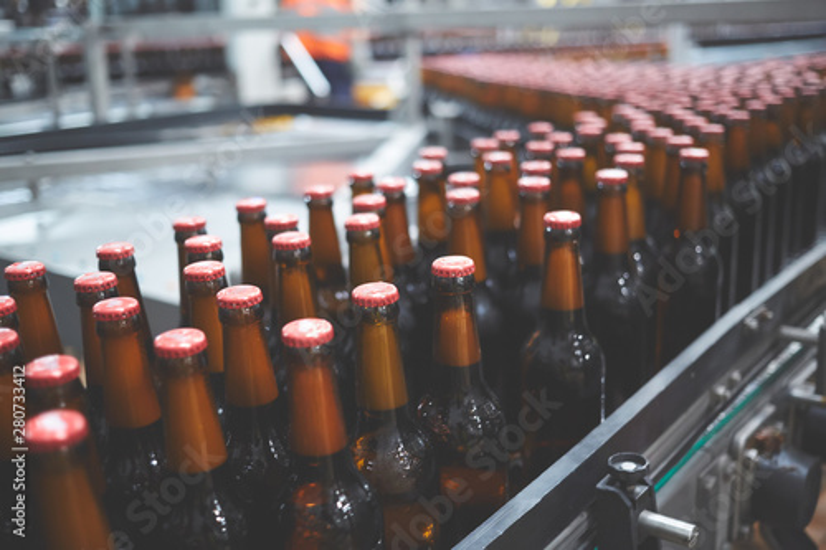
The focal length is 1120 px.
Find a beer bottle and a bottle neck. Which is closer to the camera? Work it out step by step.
Beer bottle: at (461, 405), depth ~ 73.2 cm
Bottle neck: at (190, 418), depth ~ 59.9 cm
Depths: 59.9 < 73.2
Closer: bottle neck
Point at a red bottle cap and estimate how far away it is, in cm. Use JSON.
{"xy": [55, 430], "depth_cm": 52.8}
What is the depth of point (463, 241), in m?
0.825
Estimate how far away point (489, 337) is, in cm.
88.3
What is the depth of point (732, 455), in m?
0.942
